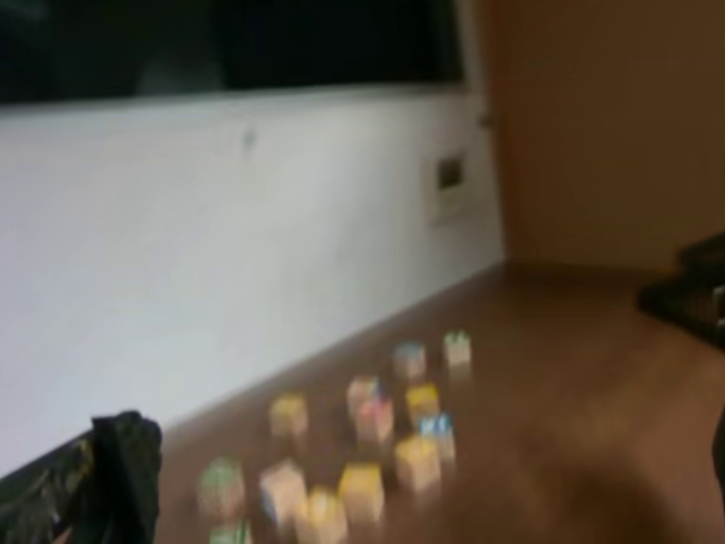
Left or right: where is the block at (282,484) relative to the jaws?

Left.

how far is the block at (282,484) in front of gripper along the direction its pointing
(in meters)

The block at (282,484) is 0.27 m ahead.

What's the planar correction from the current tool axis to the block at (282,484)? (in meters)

It's 0.13 m to the left and 0.33 m down.

